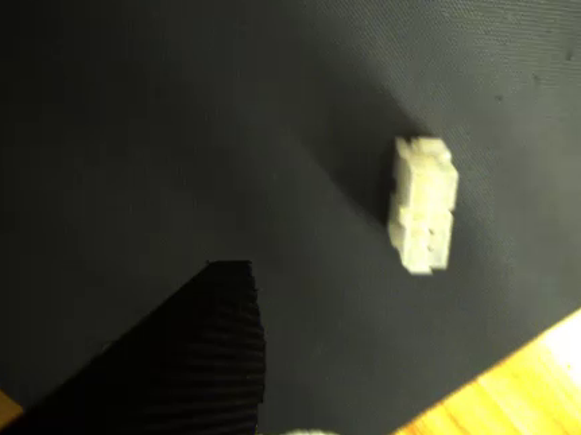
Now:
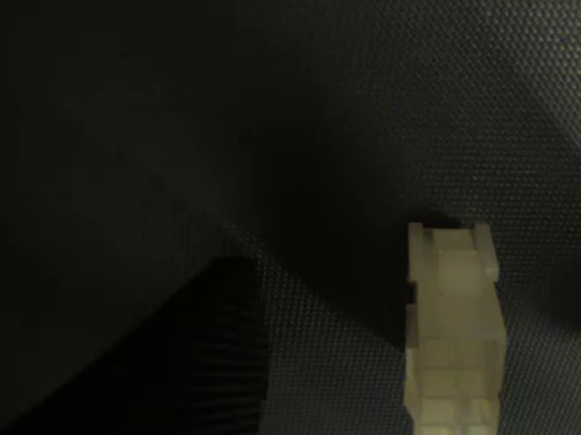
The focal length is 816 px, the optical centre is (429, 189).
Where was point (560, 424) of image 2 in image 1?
[464, 244]
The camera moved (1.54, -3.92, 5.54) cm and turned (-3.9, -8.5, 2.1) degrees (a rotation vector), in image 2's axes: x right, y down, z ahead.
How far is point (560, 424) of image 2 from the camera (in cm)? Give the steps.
Same point in image 1: (464, 244)
Lens distortion: small
Corrected for the turn = (464, 244) rotated by (3.9, 8.5, -2.1) degrees = (588, 185)
Disparity in y = 185 - 424 = -239 px
Pixels from centre = 185 - 189 = -4 px
Depth = (focal length * move down - pixels from centre * move ahead) / disparity = (816 * (-3.92) - (-4) * 5.54) / (-239) = (-3198.72 - (-22.16)) / (-239) = -3176.56 / (-239) = 13.3 cm
